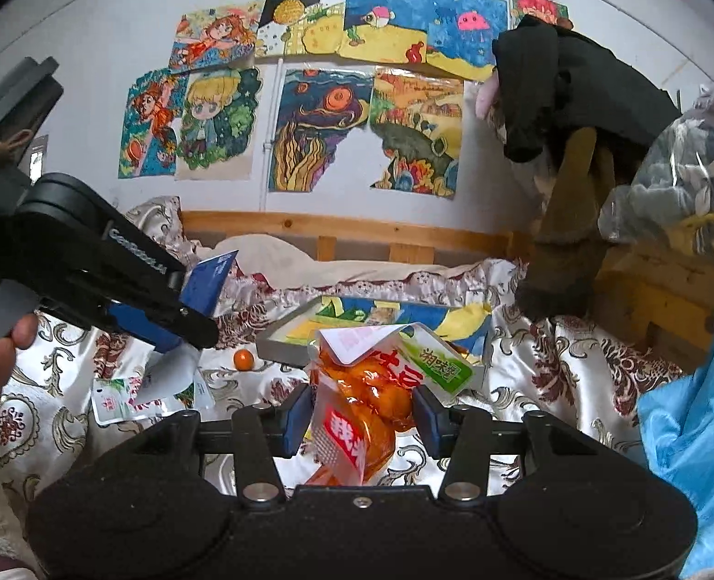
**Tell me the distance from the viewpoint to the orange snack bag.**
about 5.1 in

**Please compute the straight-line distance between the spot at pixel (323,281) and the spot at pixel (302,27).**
about 30.4 in

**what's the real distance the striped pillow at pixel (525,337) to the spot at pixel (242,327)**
no striped pillow in view

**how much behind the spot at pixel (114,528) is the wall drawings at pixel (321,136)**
about 33.9 in

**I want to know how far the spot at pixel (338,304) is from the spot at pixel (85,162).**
about 43.3 in

